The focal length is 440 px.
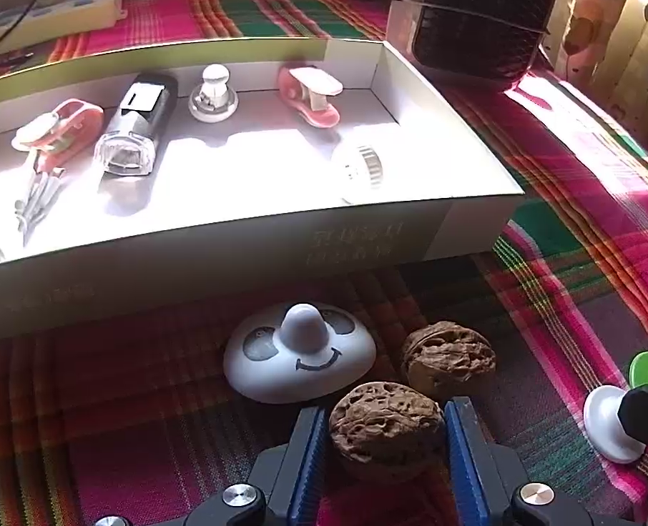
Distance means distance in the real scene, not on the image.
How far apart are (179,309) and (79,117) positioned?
118 millimetres

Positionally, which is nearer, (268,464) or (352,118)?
(268,464)

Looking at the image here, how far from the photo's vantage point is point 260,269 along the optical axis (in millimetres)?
145

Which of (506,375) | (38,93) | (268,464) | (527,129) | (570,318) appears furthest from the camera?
(527,129)

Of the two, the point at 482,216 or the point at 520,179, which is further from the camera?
the point at 520,179

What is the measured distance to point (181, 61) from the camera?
0.707 feet

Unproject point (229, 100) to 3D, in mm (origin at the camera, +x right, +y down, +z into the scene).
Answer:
(-50, -84, 215)

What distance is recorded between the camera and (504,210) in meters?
0.17

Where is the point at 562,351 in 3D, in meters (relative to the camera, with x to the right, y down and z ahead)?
(0.096, 0.035, 0.156)

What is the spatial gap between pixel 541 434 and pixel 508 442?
0.56 inches

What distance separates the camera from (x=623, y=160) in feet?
0.97

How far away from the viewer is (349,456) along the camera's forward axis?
0.10 metres

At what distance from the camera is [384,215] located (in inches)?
5.69

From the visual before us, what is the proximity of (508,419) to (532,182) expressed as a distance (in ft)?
0.51

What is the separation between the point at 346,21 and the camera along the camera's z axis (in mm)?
388

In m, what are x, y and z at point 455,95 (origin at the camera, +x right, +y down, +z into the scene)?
(0.091, -0.123, 0.293)

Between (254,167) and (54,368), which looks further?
(254,167)

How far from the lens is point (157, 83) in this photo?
205 mm

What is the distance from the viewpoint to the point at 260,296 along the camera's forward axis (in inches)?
5.98

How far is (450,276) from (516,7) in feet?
0.71

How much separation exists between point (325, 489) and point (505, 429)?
0.212ft

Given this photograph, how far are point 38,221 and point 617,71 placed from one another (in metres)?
0.93

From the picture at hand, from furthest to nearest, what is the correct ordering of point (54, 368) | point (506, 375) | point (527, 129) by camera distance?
1. point (527, 129)
2. point (506, 375)
3. point (54, 368)
